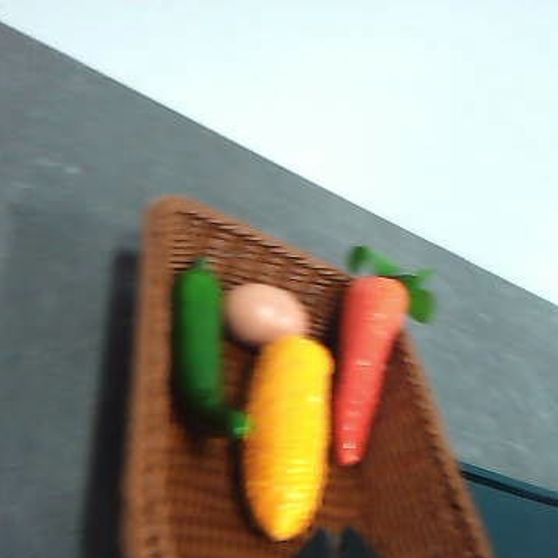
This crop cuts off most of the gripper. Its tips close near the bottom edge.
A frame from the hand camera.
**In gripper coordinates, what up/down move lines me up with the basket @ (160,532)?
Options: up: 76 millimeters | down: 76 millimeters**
down: 76 millimeters

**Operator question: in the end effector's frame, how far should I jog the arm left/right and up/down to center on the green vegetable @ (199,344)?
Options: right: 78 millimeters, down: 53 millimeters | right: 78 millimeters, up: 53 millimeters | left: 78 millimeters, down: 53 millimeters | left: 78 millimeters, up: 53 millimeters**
left: 78 millimeters, down: 53 millimeters

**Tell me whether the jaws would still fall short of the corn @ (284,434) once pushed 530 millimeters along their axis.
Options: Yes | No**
No

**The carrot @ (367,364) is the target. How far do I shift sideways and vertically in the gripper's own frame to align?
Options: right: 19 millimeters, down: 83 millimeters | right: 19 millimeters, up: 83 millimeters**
right: 19 millimeters, down: 83 millimeters

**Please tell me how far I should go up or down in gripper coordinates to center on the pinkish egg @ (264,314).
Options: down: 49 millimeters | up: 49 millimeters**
down: 49 millimeters

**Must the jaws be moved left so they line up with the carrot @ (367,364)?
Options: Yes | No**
No

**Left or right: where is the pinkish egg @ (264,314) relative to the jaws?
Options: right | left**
left

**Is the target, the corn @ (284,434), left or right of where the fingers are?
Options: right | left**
left

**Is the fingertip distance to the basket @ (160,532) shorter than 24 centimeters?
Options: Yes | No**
Yes

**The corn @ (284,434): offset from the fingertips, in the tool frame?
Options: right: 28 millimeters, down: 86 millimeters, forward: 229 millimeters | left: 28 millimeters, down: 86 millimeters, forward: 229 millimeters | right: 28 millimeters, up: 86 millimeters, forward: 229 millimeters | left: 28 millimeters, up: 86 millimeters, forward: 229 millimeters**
left: 28 millimeters, down: 86 millimeters, forward: 229 millimeters

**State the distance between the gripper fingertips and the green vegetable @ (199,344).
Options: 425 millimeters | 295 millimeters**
295 millimeters

